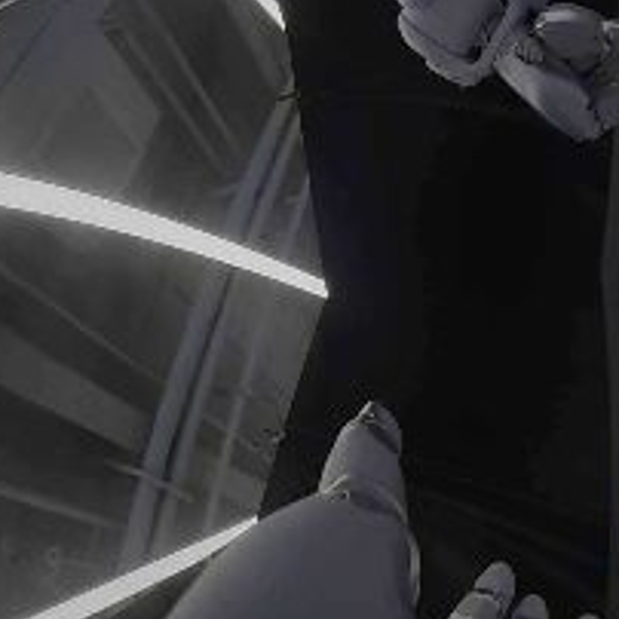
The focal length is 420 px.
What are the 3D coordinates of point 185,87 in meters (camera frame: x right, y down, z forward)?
(-0.890, -1.322, 2.943)

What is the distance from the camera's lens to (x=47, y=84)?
2.31 meters

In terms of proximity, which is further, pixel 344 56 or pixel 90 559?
pixel 90 559

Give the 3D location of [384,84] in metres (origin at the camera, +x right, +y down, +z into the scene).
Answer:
(0.251, -0.670, 1.484)

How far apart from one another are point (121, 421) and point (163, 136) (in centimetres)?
158.2

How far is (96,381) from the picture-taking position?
224.2 centimetres

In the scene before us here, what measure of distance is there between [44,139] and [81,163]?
0.871 feet

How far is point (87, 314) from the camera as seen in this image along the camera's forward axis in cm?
224.5

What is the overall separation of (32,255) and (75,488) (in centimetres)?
106.0

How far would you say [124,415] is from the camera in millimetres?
2238

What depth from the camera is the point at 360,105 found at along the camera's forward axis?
5.266ft

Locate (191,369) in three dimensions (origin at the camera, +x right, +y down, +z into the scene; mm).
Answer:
(-706, 262, 2460)

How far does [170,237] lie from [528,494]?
1669mm

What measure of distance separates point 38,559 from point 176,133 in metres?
2.38

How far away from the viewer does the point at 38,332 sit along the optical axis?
6.690 ft

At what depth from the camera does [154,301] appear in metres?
2.54

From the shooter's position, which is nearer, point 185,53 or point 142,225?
point 142,225

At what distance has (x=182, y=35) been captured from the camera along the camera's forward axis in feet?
9.59

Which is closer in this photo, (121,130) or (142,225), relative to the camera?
(142,225)

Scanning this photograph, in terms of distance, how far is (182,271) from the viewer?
268.1 centimetres

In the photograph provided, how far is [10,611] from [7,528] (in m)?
0.42
